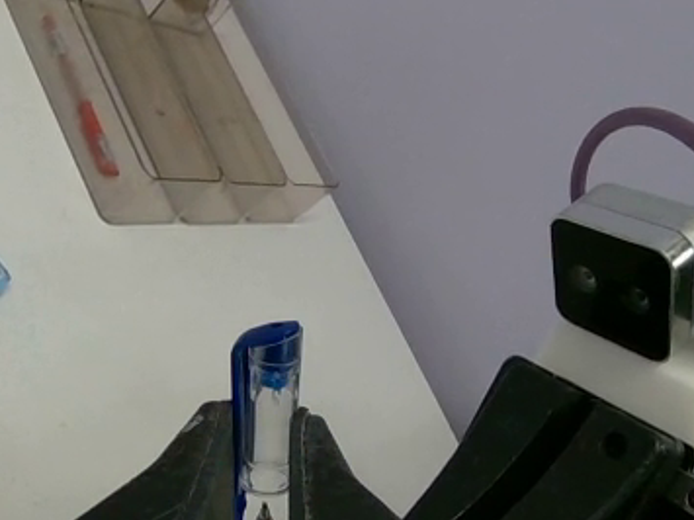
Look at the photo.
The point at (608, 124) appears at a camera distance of 30 centimeters.
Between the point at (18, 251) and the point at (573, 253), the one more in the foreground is the point at (573, 253).
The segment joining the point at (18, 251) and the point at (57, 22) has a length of 24 centimeters.
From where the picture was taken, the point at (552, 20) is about 74 centimeters away.
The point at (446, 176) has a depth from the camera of 80 centimeters.
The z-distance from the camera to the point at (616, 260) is 22 centimeters.
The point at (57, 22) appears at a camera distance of 63 centimeters.
